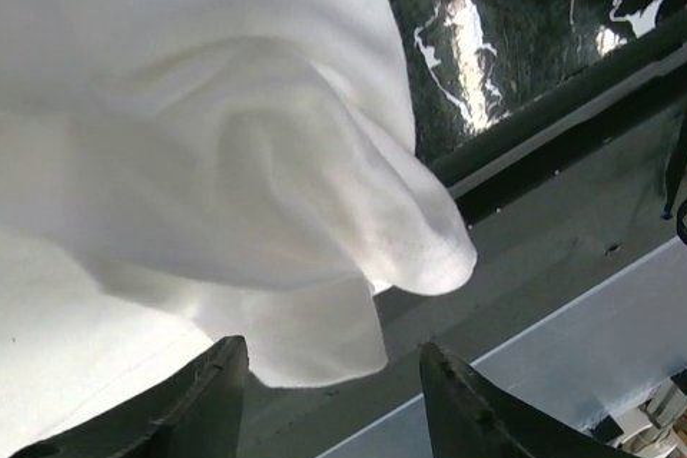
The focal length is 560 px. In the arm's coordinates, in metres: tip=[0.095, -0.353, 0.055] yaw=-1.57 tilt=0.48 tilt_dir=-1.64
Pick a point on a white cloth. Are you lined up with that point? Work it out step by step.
White cloth: at (172, 105)
Where the gripper would land: (334, 351)
Offset right in the picture ≈ -0.022 m
Offset up in the picture ≈ 0.067 m
Picture right, in the arm's axes = (cos(yaw), sin(yaw)) = (cos(-1.57), sin(-1.57)) = (0.001, -1.000)
Picture up, in the arm's axes = (-sin(yaw), cos(yaw)) = (1.000, 0.001)
Move = offset right · picture right + offset up · picture up = -0.022 · (0.001, -1.000) + 0.067 · (1.000, 0.001) = (0.067, 0.022) m
New position = tip + move = (0.095, -0.353) + (0.067, 0.022) = (0.162, -0.331) m
Length of the move = √(0.067² + 0.022²) = 0.071 m
Lined up (within 0.02 m)? 0.071 ≥ 0.02, so no
